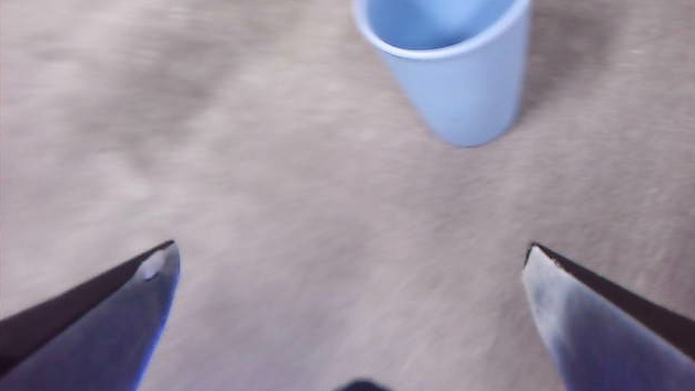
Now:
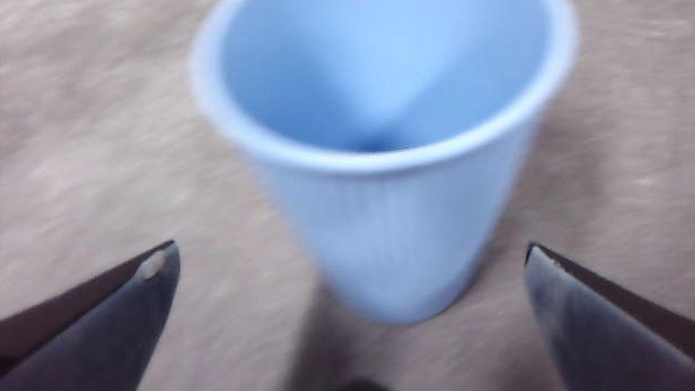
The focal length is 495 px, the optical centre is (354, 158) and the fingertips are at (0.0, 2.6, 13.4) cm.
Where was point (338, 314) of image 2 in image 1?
[433, 143]
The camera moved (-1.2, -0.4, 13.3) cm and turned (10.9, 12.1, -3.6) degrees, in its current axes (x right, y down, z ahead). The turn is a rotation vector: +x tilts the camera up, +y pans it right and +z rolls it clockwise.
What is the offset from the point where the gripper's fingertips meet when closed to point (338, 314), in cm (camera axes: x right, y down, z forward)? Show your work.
In image 1: (433, 143)
Lens distortion: small
With the camera's turn undone = (433, 143) rotated by (-10.9, -12.1, 3.6) degrees = (326, 240)
Parallax in y = 240 - 314 = -74 px
Pixels from centre = 240 - 158 = 82 px
Depth = (focal length * move down - pixels from centre * move ahead) / parallax = (495 * (-0.4) - 82 * 13.3) / (-74) = (-198 - 1090.6) / (-74) = -1288.6 / (-74) = 17.4 cm
Right of the camera = (x - centre x) * depth / focal length = (338 - 354) * 17.4 / 495 = -0.6 cm
Down from the camera = (y - centre y) * depth / focal length = (314 - 158) * 17.4 / 495 = 5.5 cm
From the fingertips = (right, down, depth) - fingertips = (-0.6, 5.5, 17.4) - (0.0, 2.6, 13.4) = (-0.6, 2.9, 4.0) cm
Is that point where the fingertips would close? no
